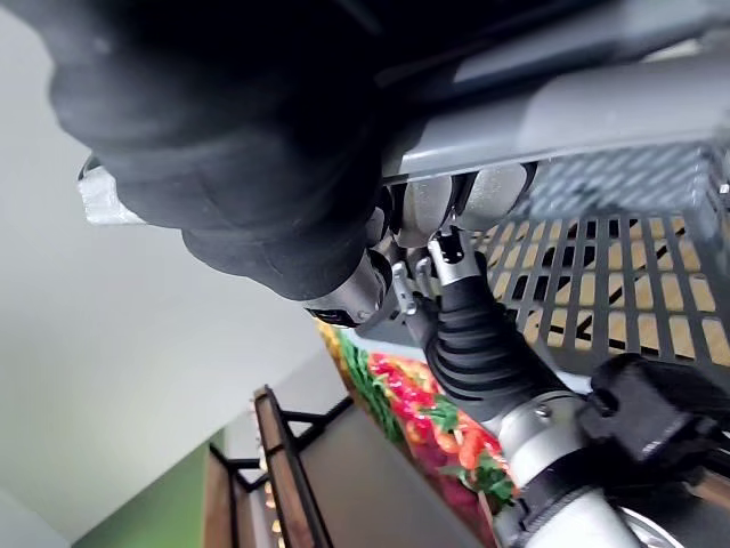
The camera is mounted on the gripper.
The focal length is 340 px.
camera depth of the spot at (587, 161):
335mm
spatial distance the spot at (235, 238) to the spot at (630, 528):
219mm
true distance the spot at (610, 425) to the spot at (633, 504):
37mm
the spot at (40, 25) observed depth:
33mm
